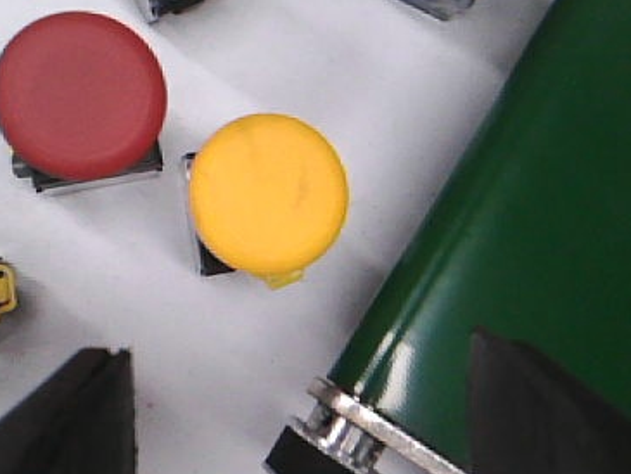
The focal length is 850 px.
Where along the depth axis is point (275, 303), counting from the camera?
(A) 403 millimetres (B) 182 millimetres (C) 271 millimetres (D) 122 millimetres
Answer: C
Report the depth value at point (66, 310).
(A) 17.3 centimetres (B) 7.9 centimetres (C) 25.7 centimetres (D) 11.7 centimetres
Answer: C
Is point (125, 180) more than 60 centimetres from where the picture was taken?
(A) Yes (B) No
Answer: B
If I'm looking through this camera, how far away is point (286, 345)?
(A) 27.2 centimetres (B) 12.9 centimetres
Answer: A
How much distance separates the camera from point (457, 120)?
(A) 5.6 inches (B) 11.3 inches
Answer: B
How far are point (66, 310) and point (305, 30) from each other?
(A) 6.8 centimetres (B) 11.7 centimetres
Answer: B
